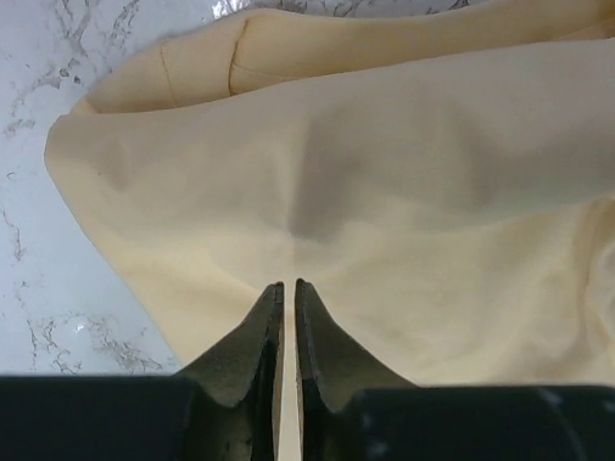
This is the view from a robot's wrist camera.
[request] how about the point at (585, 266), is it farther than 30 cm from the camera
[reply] No
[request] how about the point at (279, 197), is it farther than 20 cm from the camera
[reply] No
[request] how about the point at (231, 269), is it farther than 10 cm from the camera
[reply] Yes
